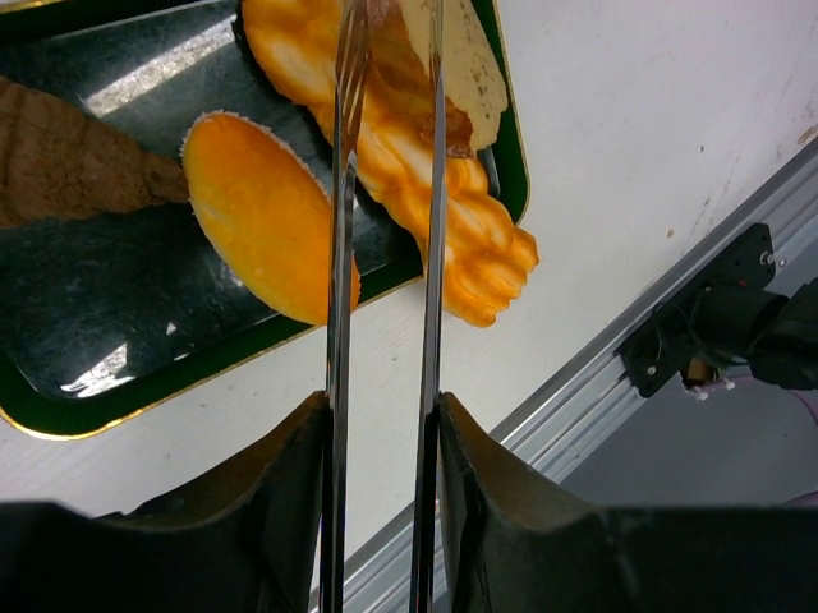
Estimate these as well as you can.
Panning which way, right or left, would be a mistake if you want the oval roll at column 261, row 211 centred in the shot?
Right.
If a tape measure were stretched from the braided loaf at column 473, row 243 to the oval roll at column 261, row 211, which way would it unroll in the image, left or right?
Left.
